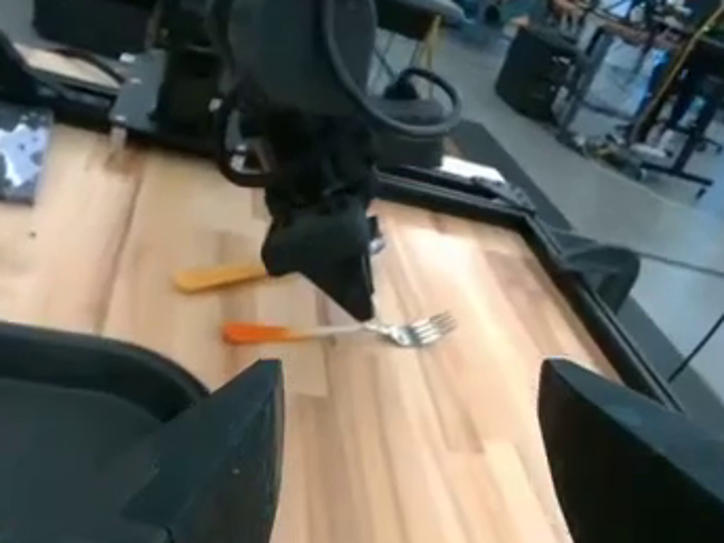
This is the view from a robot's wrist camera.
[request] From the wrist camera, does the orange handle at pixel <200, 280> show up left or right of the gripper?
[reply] Left.
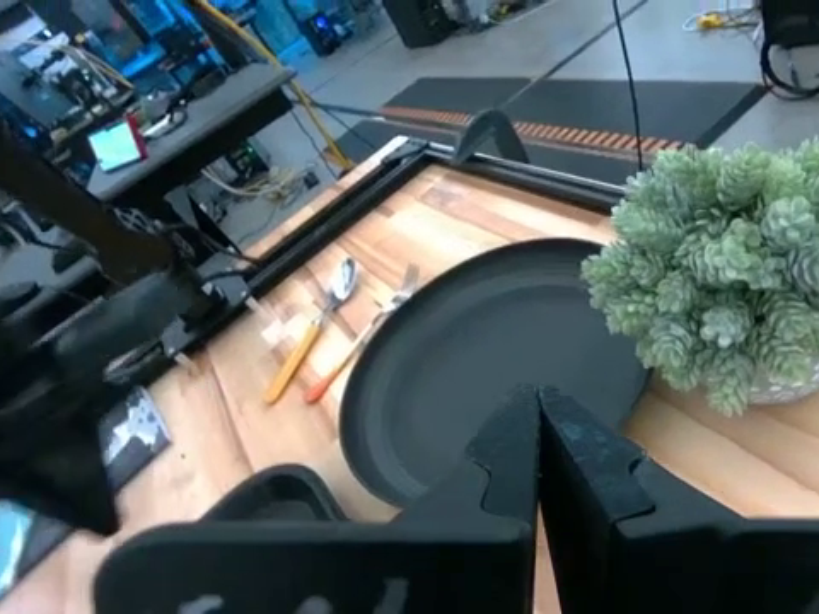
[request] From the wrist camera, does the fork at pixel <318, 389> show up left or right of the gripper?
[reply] Left.
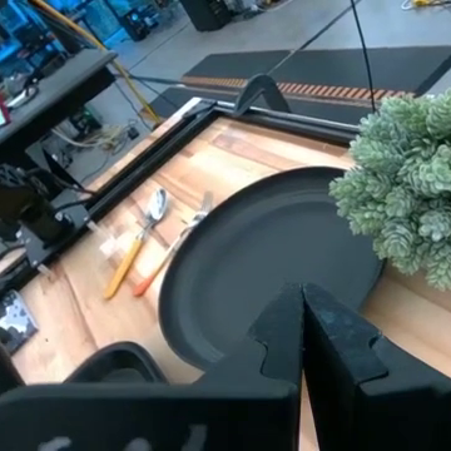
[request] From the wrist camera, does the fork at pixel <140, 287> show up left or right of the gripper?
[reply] Left.
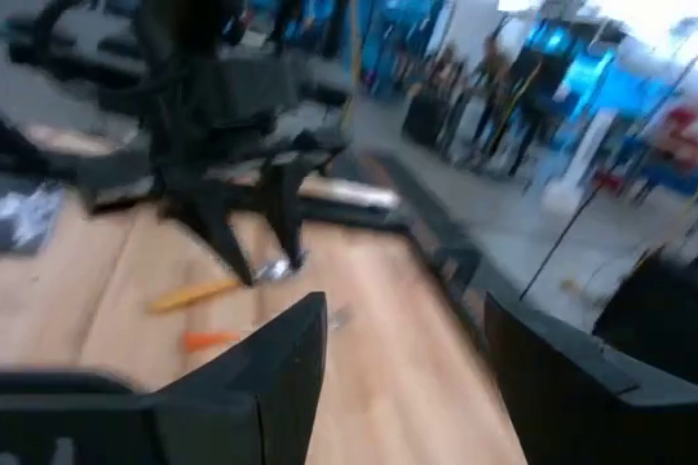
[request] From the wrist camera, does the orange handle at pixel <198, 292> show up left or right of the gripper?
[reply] Left.
